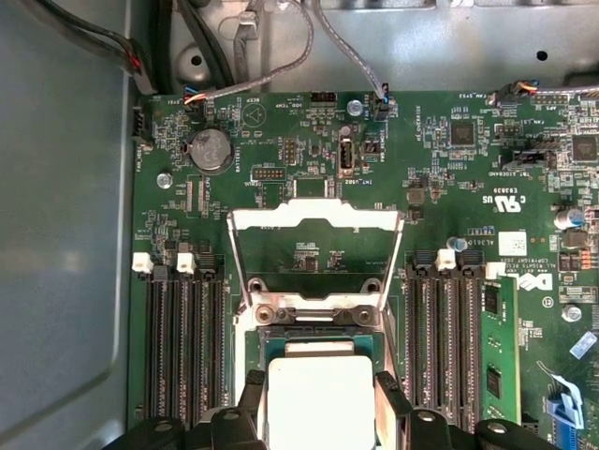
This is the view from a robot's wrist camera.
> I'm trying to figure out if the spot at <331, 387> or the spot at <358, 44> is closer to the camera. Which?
The spot at <331, 387>.
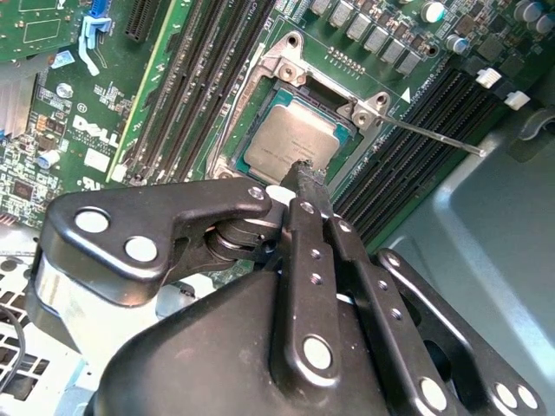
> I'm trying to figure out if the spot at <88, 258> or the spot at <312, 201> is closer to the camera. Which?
The spot at <88, 258>.
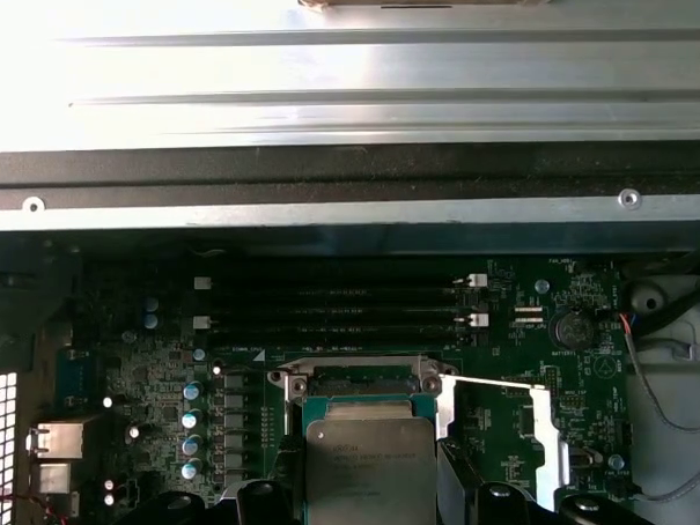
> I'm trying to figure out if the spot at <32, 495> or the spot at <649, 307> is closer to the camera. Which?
The spot at <32, 495>.
